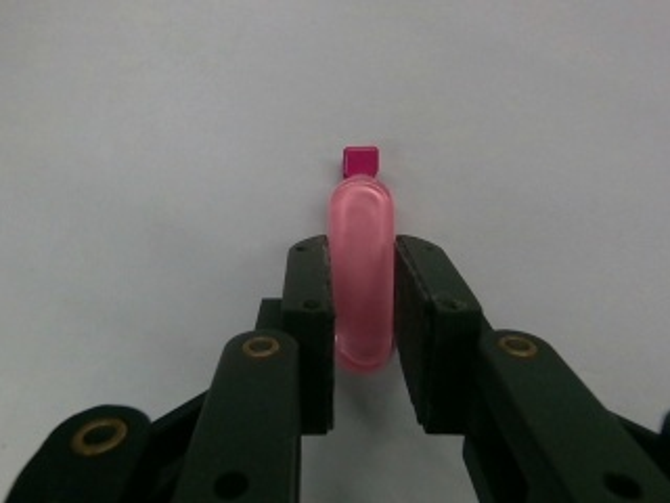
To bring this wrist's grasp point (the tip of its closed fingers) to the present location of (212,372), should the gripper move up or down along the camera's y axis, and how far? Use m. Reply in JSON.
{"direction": "down", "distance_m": 0.024}

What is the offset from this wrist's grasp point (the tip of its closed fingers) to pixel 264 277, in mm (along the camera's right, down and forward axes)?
(-24, 0, 2)

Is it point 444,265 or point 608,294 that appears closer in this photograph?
point 444,265

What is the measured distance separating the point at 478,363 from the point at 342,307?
0.030m

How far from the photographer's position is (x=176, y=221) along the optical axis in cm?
11.7

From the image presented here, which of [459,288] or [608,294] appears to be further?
[608,294]

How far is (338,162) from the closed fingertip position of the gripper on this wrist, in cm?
3.0

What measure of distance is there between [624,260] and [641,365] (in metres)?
0.025

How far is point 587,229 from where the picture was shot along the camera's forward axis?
0.366ft

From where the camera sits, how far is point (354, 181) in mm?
93

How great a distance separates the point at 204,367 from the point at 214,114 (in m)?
0.065

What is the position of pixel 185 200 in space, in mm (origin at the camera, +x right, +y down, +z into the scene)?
(-39, -13, 117)

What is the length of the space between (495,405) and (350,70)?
0.289 ft

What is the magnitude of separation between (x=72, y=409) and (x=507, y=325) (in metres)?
0.112

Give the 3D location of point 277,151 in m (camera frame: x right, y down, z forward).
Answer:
(-0.015, -0.026, 0.117)

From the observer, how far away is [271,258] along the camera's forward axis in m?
0.115

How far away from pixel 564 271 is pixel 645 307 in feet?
0.068

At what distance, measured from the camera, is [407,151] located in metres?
0.115

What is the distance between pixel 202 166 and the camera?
0.386 ft

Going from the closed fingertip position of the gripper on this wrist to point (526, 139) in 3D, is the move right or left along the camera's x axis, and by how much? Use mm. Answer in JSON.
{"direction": "right", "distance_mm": 41}

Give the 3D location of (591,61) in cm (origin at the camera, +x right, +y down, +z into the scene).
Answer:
(6.4, -4.7, 11.4)

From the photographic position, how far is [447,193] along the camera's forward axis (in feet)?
0.374

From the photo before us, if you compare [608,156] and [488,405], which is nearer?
[488,405]

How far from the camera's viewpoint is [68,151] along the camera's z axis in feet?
0.393

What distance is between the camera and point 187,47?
120 mm
